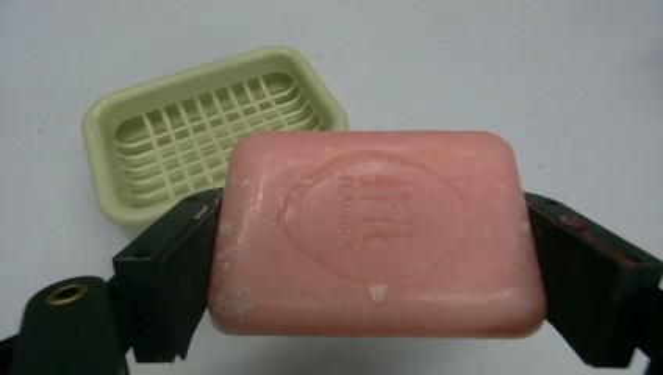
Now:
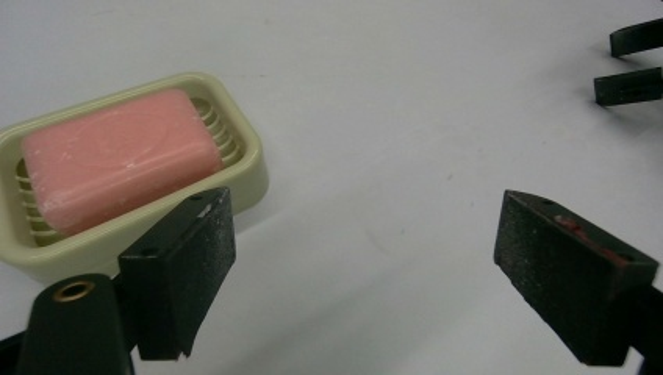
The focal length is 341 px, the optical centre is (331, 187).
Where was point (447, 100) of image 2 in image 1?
[537, 85]
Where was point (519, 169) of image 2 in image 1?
[622, 163]
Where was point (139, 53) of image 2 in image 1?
[220, 31]
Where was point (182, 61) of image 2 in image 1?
[260, 39]
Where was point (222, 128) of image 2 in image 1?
[304, 104]
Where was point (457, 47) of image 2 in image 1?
[546, 29]
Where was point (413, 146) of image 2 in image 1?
[499, 132]
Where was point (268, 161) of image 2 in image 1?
hidden
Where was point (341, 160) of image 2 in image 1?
hidden
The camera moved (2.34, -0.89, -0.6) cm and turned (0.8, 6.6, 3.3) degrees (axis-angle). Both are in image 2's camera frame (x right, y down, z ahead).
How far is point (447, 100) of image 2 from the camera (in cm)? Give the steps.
Same point in image 1: (537, 85)
Lens distortion: small
With the camera's turn undone = (537, 85) rotated by (-0.8, -6.6, -3.3) degrees = (480, 86)
Parallax in x = 480 - 447 = 33 px
Pixels from centre = 480 - 331 = 149 px
Depth = (focal length * move right - pixels from centre * move ahead) / parallax = (341 * 2.34 - 149 * (-0.6)) / 33 = (797.94 - (-89.4)) / 33 = 887.34 / 33 = 26.9 cm
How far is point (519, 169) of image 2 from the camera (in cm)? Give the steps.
Same point in image 1: (622, 163)
Lens distortion: small
With the camera's turn undone = (622, 163) rotated by (-0.8, -6.6, -3.3) degrees = (558, 155)
Parallax in x = 558 - 519 = 39 px
Pixels from centre = 558 - 331 = 227 px
Depth = (focal length * move right - pixels from centre * move ahead) / parallax = (341 * 2.34 - 227 * (-0.6)) / 39 = (797.94 - (-136.2)) / 39 = 934.14 / 39 = 24.0 cm
